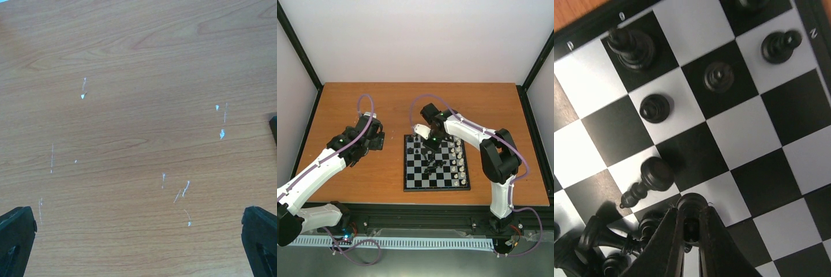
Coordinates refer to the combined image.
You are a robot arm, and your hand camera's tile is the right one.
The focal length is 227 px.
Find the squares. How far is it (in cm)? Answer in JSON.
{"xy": [751, 133], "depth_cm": 12.4}
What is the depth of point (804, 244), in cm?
13.5
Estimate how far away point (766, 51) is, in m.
0.111
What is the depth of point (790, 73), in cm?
11.7
